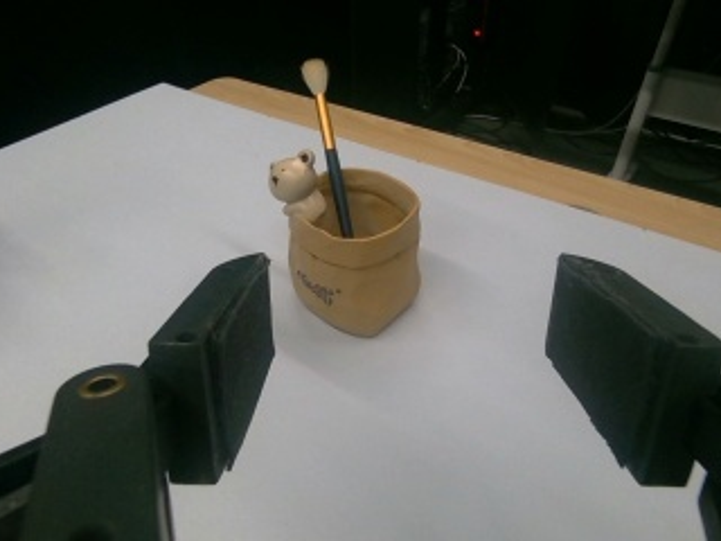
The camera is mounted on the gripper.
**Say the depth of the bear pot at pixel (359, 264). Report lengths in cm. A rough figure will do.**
26 centimetres

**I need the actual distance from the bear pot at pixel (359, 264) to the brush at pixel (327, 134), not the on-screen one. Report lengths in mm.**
89 millimetres

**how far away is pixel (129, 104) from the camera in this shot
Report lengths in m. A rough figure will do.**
0.61 metres

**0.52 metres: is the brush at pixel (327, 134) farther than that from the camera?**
no

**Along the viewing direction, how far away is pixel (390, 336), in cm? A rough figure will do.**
30 centimetres

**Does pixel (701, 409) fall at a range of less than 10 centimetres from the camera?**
yes

